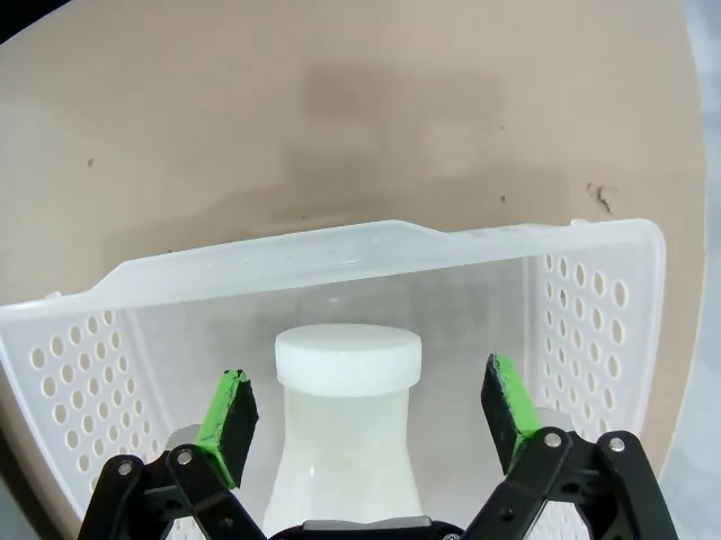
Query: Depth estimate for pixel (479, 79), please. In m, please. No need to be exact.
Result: Somewhere near 0.15 metres.
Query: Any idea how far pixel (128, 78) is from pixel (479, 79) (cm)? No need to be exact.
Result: Roughly 15 centimetres in a straight line.
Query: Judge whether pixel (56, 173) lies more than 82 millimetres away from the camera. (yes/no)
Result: Yes
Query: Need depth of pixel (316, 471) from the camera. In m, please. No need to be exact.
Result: Estimated at 0.13 metres.
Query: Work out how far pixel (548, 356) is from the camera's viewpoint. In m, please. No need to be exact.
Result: Pixel (548, 356) sits about 0.17 metres away.
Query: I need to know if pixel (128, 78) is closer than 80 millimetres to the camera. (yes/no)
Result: No
